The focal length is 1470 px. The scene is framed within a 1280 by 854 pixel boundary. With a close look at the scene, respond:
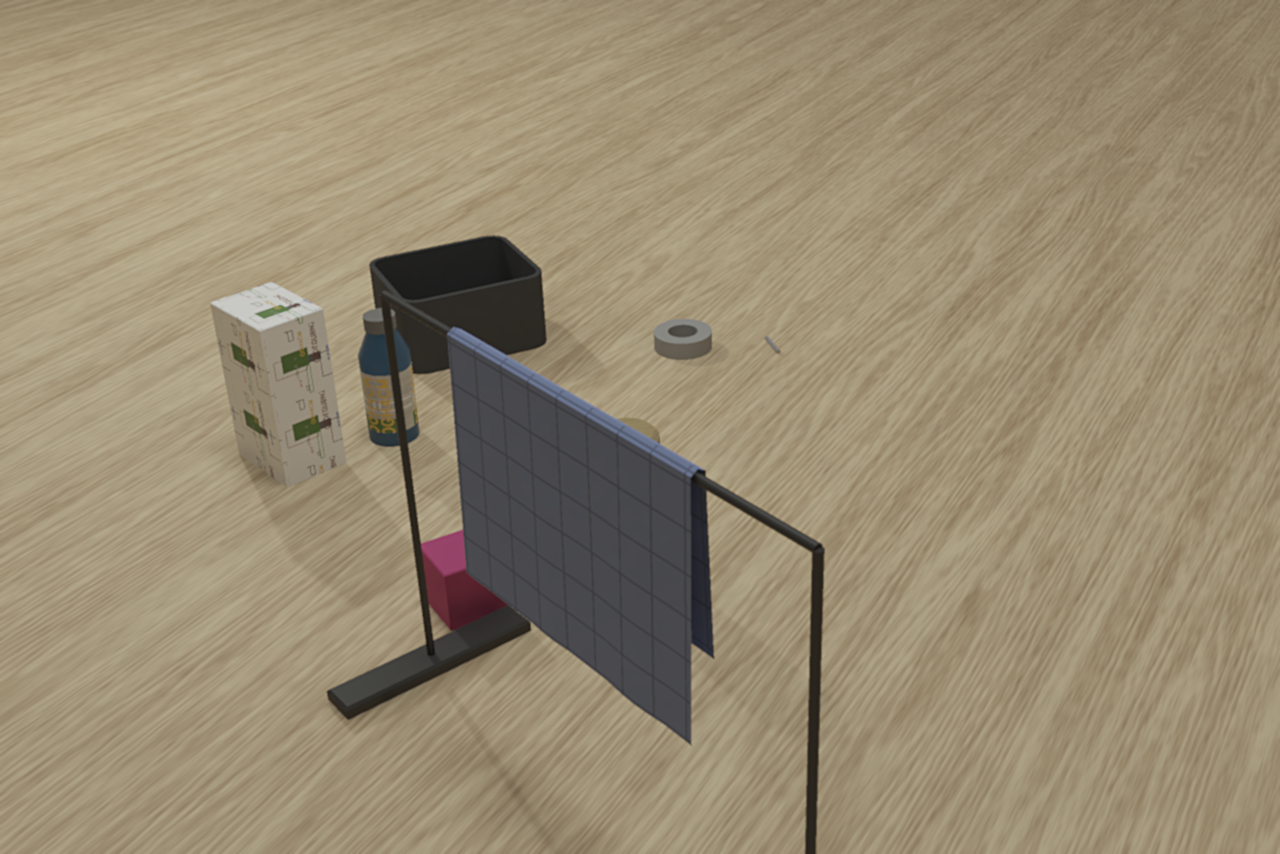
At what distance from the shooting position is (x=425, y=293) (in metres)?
1.648

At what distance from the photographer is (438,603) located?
1.153 metres

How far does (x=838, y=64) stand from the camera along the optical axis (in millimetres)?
2524

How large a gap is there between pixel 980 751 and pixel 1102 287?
0.820 metres

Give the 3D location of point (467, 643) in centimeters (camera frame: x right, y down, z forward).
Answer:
(-13.0, 16.3, 111.2)

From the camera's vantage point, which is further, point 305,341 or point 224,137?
point 224,137

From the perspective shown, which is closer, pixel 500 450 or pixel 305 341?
pixel 500 450

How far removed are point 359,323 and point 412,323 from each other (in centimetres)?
16.9

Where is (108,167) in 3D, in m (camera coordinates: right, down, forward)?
(-0.785, -0.383, 2.179)

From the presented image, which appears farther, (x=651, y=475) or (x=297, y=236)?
(x=297, y=236)

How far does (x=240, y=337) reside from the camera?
51.35 inches

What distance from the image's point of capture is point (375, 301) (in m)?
1.603

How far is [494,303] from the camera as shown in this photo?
153.9 cm

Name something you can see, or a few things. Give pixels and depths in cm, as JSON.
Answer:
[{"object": "bin", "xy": [471, 311], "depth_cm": 153.1}, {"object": "box", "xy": [279, 382], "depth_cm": 130.1}]

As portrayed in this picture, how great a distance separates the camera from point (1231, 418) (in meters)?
1.395

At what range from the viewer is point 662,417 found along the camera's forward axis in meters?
1.438

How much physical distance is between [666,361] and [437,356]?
0.239 metres

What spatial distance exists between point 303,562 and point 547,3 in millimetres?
2020
